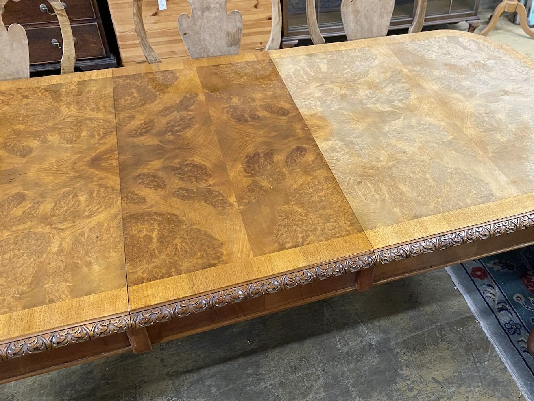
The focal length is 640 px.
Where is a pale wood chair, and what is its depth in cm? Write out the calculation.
Pixel: (206, 12)
Edges: (132, 13), (281, 12)
Span in the image = sqrt((281 - 132)^2 + (13 - 12)^2) = 149 px
Physical span: about 52.0 cm
Depth = focal length * physical span / span in the image = 640 * 52.0 / 149 = 223.4 cm
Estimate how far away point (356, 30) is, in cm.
245.8
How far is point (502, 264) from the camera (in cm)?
253.0
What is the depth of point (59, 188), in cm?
167.6
